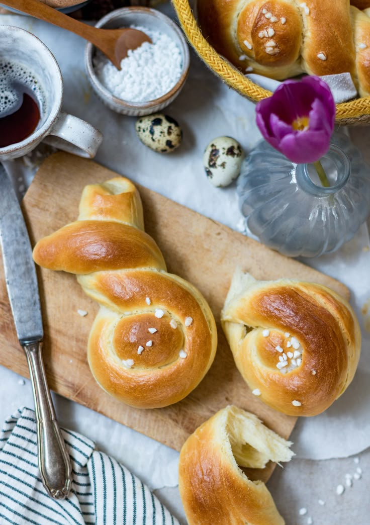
How wide does the hand have to open to take the small ceramic bowl @ (145, 22), in cm? Around 7 cm across.
How far are the small ceramic bowl @ (145, 22) and the swirled bread knot @ (132, 301) from each other, in cm? Looks like 18 cm.
Would the speckled quail egg @ (223, 160) make it through a 4.2 cm-wide passage? Reply YES or NO. YES
I'm curious how wide the torn bread roll @ (291, 342) is. Give it in cm. The torn bread roll @ (291, 342): about 8 cm.
